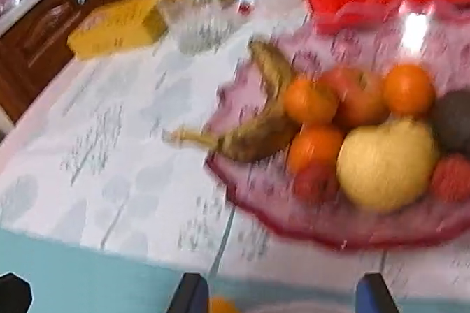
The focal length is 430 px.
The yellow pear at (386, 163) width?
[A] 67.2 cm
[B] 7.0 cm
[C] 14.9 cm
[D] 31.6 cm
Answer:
[B] 7.0 cm
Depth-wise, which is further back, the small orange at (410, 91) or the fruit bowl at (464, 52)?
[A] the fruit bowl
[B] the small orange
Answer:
[A] the fruit bowl
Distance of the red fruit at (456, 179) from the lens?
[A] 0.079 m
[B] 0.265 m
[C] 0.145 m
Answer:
[B] 0.265 m
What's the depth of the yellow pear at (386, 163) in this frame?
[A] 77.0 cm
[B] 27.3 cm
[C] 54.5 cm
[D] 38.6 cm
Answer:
[B] 27.3 cm
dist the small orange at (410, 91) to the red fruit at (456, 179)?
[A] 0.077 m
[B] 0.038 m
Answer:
[A] 0.077 m
